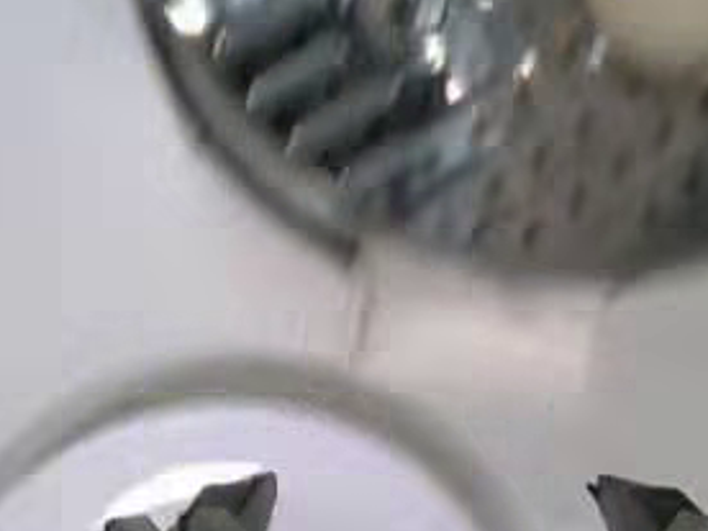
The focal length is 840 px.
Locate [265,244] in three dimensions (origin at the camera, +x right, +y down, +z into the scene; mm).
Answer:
(-48, -11, 466)

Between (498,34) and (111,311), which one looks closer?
(498,34)

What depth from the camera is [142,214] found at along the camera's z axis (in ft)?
1.508

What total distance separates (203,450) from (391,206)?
0.590ft

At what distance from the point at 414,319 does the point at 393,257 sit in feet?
0.120

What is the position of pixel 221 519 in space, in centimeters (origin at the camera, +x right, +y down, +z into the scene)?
(-2.8, 5.4, 18.0)

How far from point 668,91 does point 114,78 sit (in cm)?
28.9

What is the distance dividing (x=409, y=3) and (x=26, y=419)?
0.925ft

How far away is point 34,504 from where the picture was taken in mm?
417

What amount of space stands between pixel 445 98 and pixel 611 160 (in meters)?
0.073

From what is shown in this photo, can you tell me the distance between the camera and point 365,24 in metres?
0.340

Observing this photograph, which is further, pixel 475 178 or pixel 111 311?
pixel 111 311

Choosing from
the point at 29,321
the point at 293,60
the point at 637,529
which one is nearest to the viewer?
the point at 637,529

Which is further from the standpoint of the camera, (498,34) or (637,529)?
(498,34)

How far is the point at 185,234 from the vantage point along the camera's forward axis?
46.1cm

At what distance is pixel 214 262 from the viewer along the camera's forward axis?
1.513ft

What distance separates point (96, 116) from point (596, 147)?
269mm

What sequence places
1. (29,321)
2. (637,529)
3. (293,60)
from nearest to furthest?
1. (637,529)
2. (293,60)
3. (29,321)

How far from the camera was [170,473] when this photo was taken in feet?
1.414

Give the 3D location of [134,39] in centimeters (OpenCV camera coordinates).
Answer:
(-12.0, -12.3, 47.2)

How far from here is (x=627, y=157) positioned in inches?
13.49

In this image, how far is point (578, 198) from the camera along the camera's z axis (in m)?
0.337

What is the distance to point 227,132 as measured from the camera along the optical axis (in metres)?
0.321
